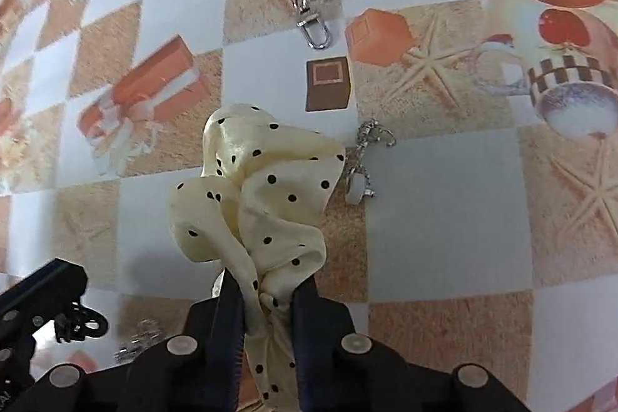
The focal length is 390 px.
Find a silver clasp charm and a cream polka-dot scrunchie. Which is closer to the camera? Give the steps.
Silver clasp charm: pixel (308, 17), depth ≈ 17.8 cm
Cream polka-dot scrunchie: pixel (259, 197), depth ≈ 11.4 cm
Comparison: 11.4 < 17.8
Answer: cream polka-dot scrunchie
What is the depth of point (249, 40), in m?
0.190
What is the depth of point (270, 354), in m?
0.111
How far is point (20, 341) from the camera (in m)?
0.125
